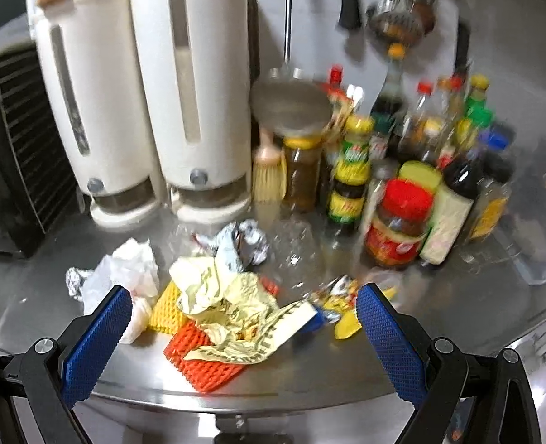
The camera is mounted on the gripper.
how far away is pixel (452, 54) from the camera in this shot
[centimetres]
44.6 cm
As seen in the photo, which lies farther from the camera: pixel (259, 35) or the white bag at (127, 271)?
Pixel (259, 35)
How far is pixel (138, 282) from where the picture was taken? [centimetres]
29.5 cm
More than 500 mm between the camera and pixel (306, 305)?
No
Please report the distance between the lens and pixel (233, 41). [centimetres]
30.0 cm
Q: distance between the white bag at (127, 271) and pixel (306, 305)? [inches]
8.3 in
